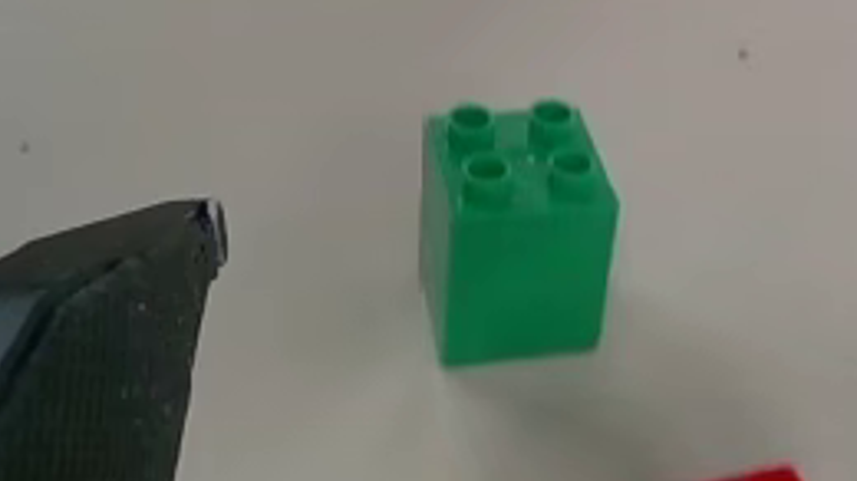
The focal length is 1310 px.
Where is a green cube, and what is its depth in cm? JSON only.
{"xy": [519, 202], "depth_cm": 23.2}
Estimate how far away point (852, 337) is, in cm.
26.4
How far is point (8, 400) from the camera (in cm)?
6.7
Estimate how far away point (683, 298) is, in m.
0.27
